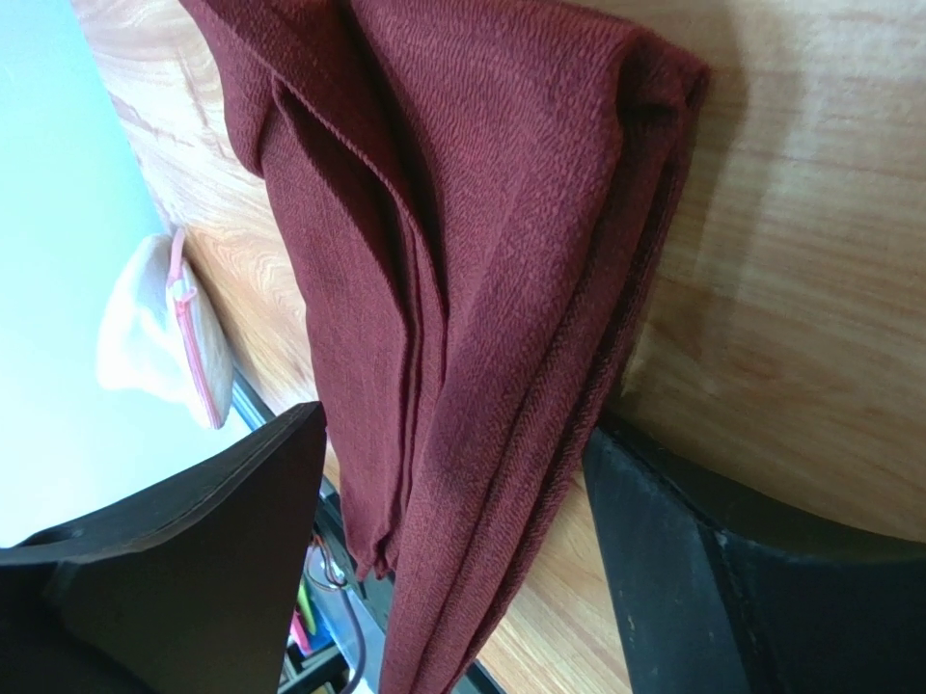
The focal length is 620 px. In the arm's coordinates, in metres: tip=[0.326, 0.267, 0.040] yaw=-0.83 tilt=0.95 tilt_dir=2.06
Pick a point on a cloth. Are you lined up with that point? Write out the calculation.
Cloth: at (486, 340)
Spot straight below the gripper: (456, 416)
Error right in the picture ≈ 0.009 m
Error up in the picture ≈ 0.029 m
Picture right, in the arm's axes = (cos(yaw), sin(yaw)) = (cos(-0.83), sin(-0.83)) = (0.675, -0.738)
Picture up, in the arm's axes = (-sin(yaw), cos(yaw)) = (0.738, 0.675)
Move = error right × picture right + error up × picture up = 0.009 × (0.675, -0.738) + 0.029 × (0.738, 0.675) = (0.027, 0.013) m
Target = tip + move = (0.326, 0.267) + (0.027, 0.013) = (0.353, 0.280) m
Length of the move = √(0.027² + 0.013²) = 0.030 m
Lined up (within 0.02 m)? 0.030 ≥ 0.02, so no
